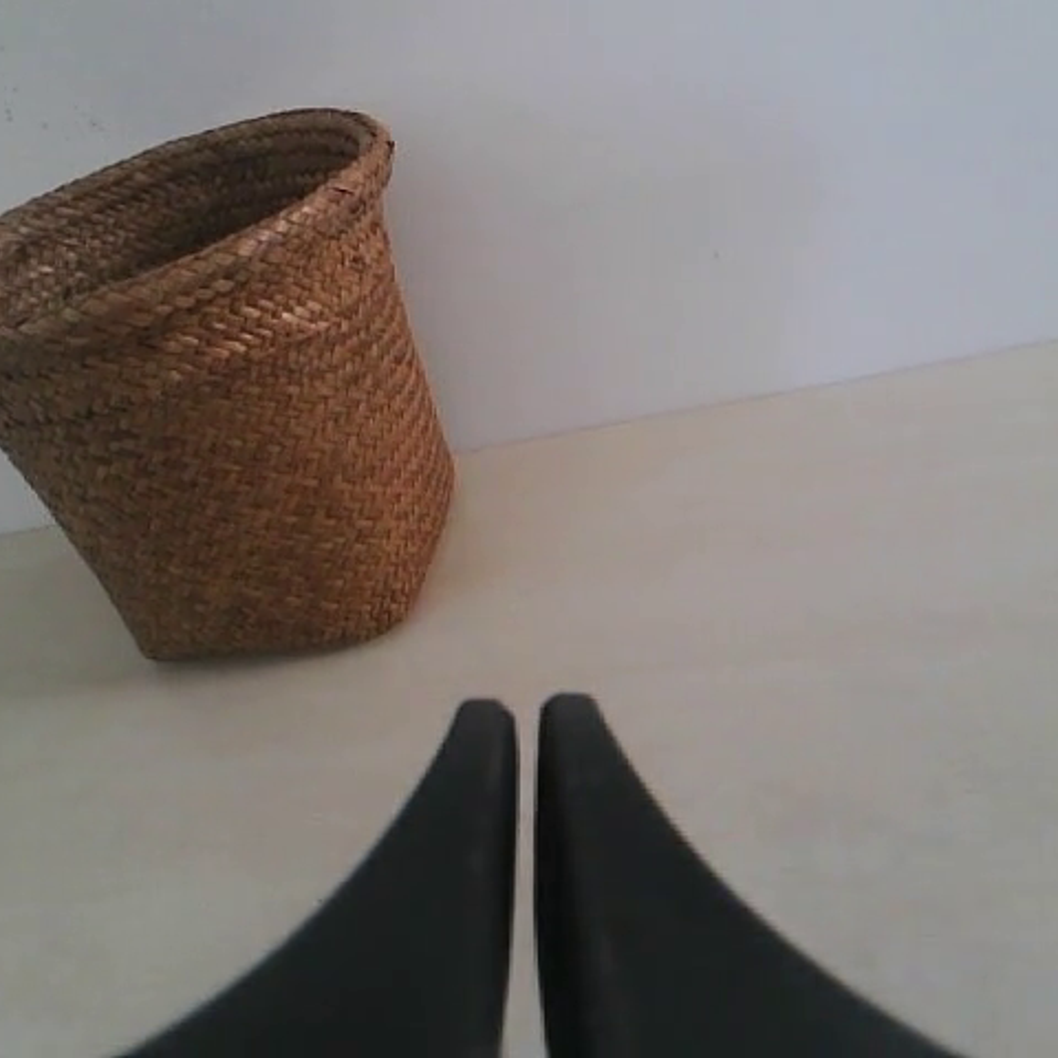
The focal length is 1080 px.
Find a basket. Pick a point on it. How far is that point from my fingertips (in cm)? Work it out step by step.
Where the fingertips would meet: at (525, 775), depth ≈ 12.0 cm
Basket: at (173, 336), depth ≈ 46.5 cm
Ahead = object depth - fingertip depth = 46.5 - 12.0 = 34.5 cm
Right of the fingertips ≈ -15.2 cm
Down from the fingertips ≈ -9.6 cm
Distance = √(ahead² + right² + down²) = √(34.5² + (-15.2)² + (-9.6)²) = 38.9 cm
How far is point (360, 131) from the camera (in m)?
0.577
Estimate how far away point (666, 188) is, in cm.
65.4
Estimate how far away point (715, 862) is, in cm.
41.9
